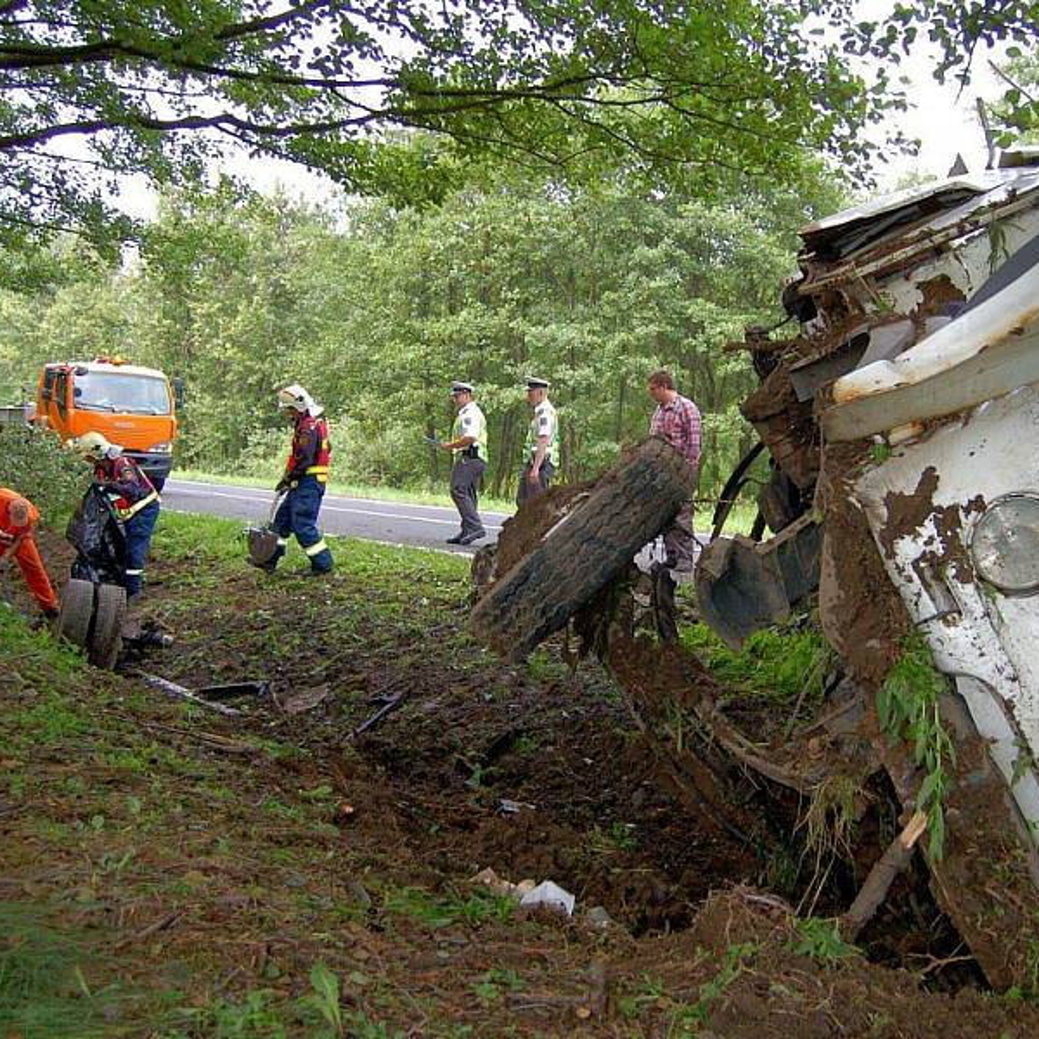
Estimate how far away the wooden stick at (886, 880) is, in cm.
245.3
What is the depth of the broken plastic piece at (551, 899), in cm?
310.4
